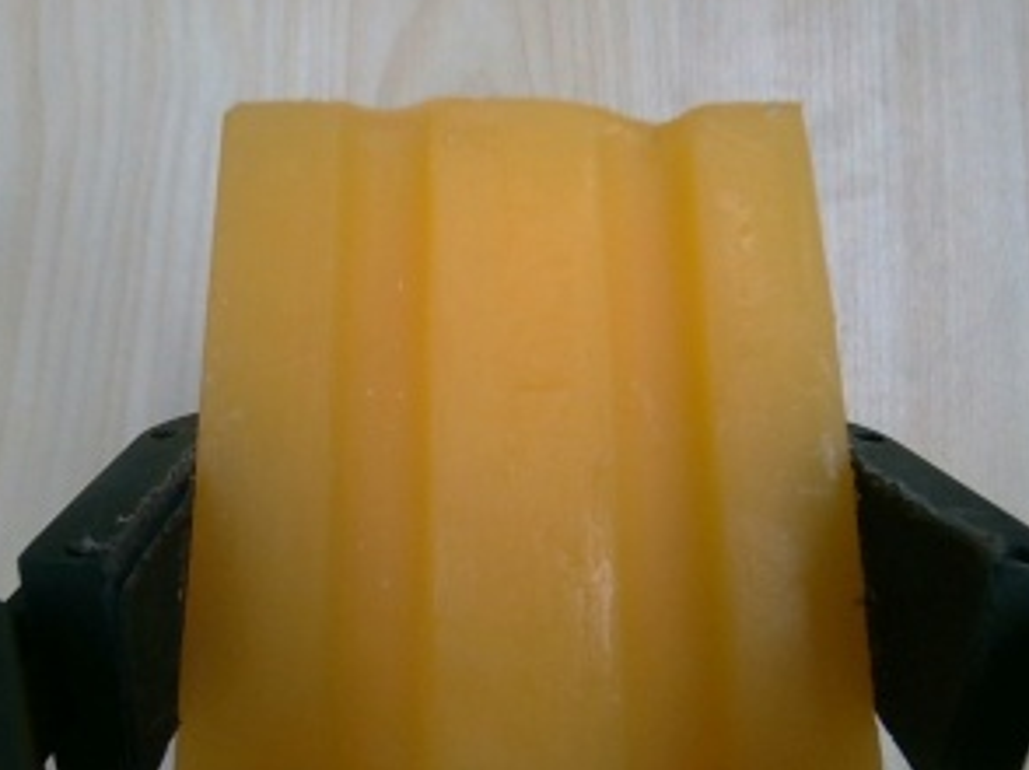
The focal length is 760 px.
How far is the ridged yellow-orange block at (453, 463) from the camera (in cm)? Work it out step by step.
Real size ~ 6.5 cm
Opposite edges: (197, 463), (848, 463)
Size in pixels = 848 - 197 = 651 px
Distance = focal length * real size / size in pixels = 760 * 6.5 / 651 = 7.6 cm
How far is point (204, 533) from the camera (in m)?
0.07
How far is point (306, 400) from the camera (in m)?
0.08
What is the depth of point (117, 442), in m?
0.17
